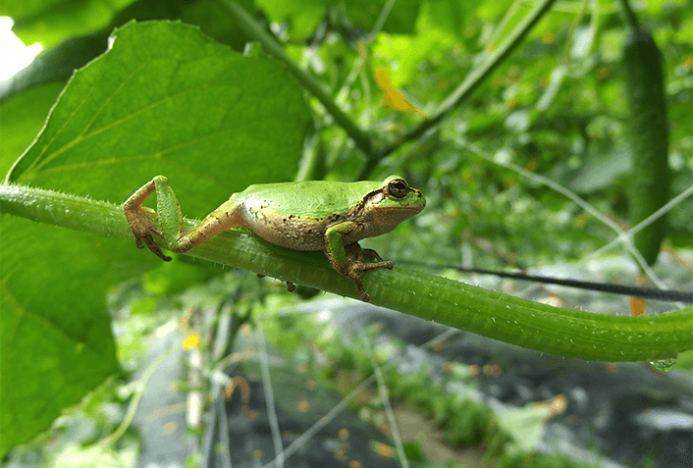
> Work out how far the green tree frog is from the camera's viewpoint. In mm, please. Just the number.
86
> Roughly how far is pixel x=195, y=245 from the large green leaf at x=168, y=122 in the actual scene? In mm, please. Just the number.
40
> I need to know which is nearer the camera, the large green leaf at x=168, y=122 or pixel x=146, y=218.
pixel x=146, y=218
